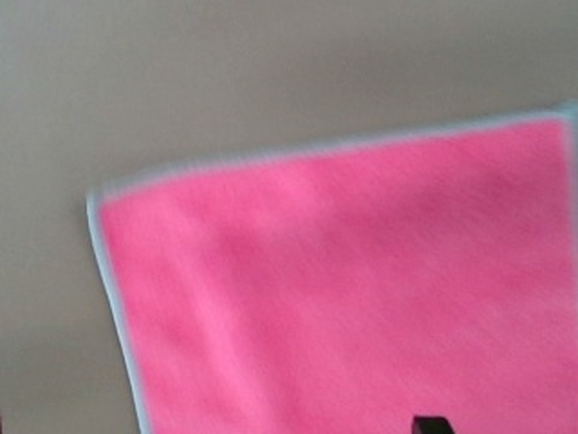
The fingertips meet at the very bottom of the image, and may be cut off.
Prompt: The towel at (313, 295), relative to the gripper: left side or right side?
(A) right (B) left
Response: (A)

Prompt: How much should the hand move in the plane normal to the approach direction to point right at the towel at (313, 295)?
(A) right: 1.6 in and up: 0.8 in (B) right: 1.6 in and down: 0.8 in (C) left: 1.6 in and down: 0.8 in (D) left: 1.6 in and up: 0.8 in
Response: (B)

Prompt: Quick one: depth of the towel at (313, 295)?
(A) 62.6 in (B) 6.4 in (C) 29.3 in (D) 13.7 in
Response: (D)

